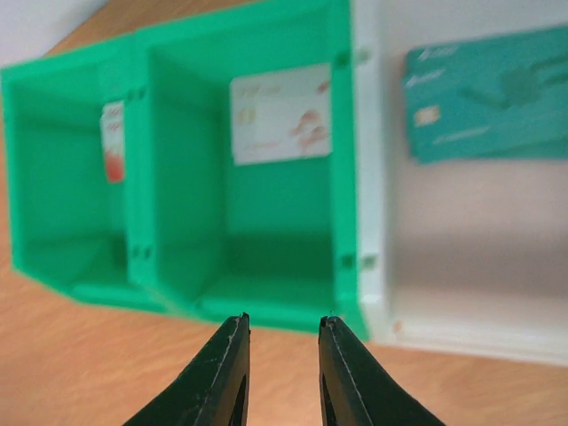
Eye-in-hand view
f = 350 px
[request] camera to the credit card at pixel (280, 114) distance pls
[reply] 23.5 cm
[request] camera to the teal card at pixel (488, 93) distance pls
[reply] 18.7 cm
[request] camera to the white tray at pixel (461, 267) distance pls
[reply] 20.8 cm
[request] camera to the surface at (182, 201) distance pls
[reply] 21.6 cm
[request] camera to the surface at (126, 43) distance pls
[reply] 19.6 cm
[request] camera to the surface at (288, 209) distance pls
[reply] 24.4 cm
